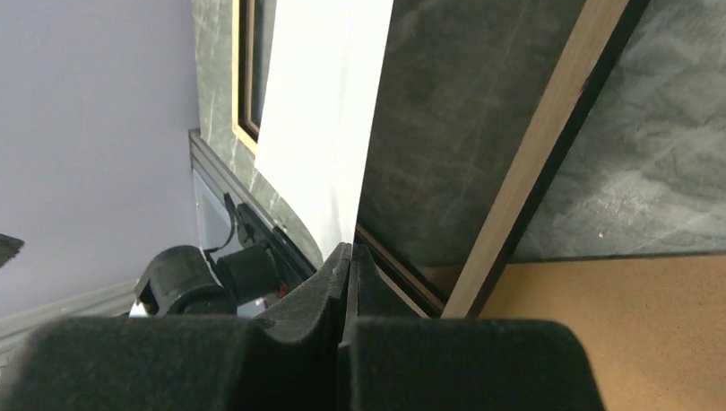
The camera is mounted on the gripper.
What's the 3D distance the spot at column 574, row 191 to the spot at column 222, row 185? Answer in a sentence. Taking depth into account, the spot at column 574, row 191 and the spot at column 222, row 185 are 50.6 cm apart.
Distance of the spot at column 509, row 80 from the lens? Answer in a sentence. The spot at column 509, row 80 is at a depth of 20.1 cm.
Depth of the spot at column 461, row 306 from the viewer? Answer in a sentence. The distance from the camera to the spot at column 461, row 306 is 23.5 cm.
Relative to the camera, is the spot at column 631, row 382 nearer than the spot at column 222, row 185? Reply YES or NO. YES
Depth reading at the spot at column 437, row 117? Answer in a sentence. The estimated depth of the spot at column 437, row 117 from the camera is 24.4 cm.
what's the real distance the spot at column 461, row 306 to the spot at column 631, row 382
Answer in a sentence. From the spot at column 461, row 306 to the spot at column 631, row 382 it is 9.0 cm.
